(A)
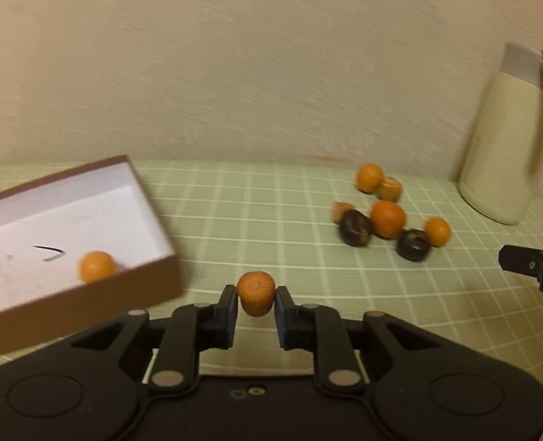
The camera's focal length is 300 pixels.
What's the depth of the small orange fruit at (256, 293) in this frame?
0.14 meters
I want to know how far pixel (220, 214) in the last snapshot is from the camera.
0.33 meters
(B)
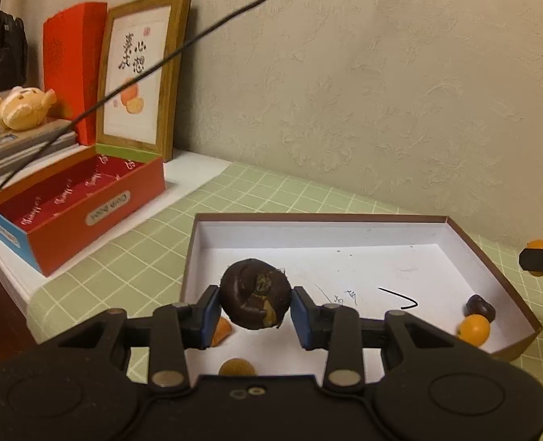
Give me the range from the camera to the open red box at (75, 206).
0.28 meters
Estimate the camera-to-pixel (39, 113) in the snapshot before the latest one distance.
0.38 meters
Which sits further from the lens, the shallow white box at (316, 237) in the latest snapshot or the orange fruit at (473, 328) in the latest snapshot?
the shallow white box
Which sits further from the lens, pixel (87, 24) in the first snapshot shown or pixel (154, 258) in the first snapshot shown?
pixel (87, 24) in the first snapshot shown
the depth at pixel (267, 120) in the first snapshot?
0.42 meters
